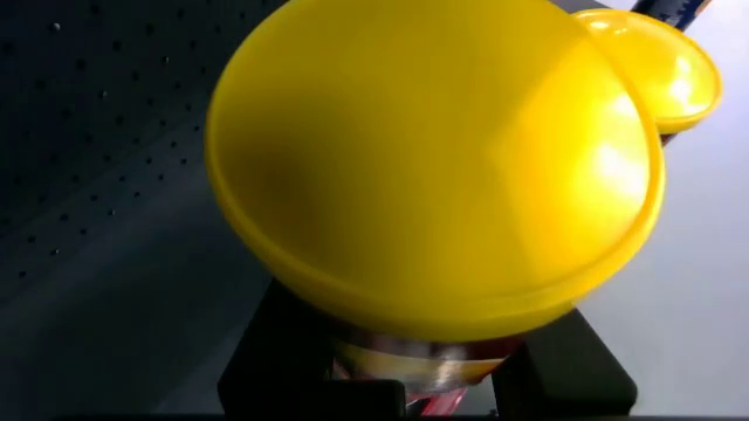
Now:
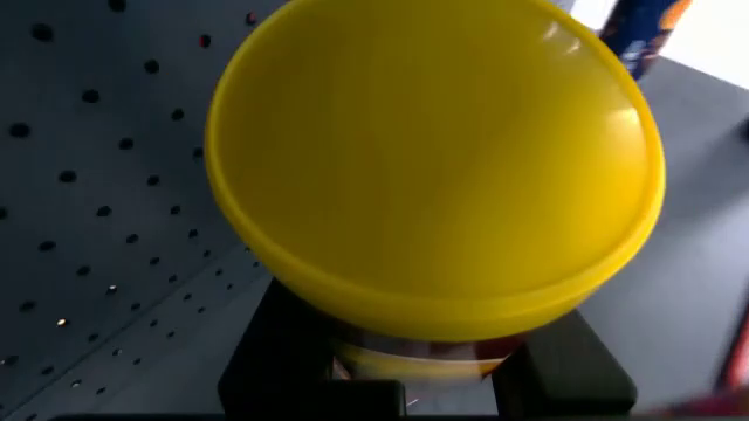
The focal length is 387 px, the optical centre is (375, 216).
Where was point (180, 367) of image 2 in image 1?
[169, 206]
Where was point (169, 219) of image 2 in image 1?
[157, 76]
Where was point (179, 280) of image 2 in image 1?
[166, 133]
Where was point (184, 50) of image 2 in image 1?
out of view
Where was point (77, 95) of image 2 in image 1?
out of view
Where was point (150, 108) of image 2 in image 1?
out of view
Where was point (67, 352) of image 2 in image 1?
[85, 176]
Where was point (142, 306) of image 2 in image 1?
[138, 150]
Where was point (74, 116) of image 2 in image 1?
out of view
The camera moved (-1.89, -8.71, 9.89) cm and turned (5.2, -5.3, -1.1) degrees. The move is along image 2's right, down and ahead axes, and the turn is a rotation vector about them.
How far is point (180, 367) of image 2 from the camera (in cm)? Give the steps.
In image 1: (169, 206)
Lens distortion: small
Without the rotation = (169, 206) rotated by (-5.2, 5.3, 1.1) degrees = (213, 237)
Disparity in y = 237 - 367 = -130 px
Pixels from centre = 237 - 216 = 21 px
Depth = (focal length × move down - pixels from centre × move ahead) / disparity = (387 × (-8.71) - 21 × 9.89) / (-130) = (-3370.77 - 207.69) / (-130) = -3578.46 / (-130) = 27.5 cm
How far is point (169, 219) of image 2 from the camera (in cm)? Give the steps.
In image 1: (157, 76)
Lens distortion: small
Without the rotation = (157, 76) rotated by (-5.2, 5.3, 1.1) degrees = (209, 116)
Disparity in y = 116 - 219 = -103 px
Pixels from centre = 116 - 216 = -100 px
Depth = (focal length × move down - pixels from centre × move ahead) / disparity = (387 × (-8.71) - (-100) × 9.89) / (-103) = (-3370.77 - (-989)) / (-103) = -2381.77 / (-103) = 23.1 cm
